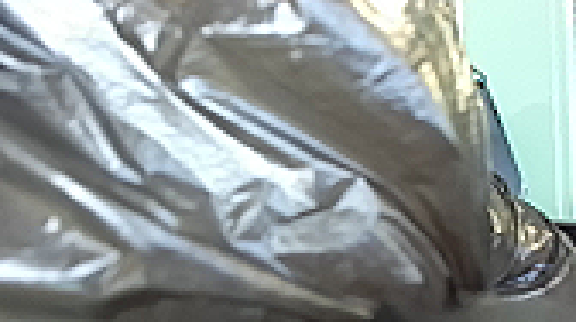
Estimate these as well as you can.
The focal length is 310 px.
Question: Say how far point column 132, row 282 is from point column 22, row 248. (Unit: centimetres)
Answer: approximately 3.1 centimetres

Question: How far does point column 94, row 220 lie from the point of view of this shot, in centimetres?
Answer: approximately 9.7 centimetres

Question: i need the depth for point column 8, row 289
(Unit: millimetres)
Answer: approximately 87 millimetres

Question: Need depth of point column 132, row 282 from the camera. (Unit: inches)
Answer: approximately 3.7 inches

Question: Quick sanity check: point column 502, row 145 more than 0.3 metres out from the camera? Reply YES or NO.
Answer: YES

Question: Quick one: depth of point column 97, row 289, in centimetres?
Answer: approximately 9.2 centimetres

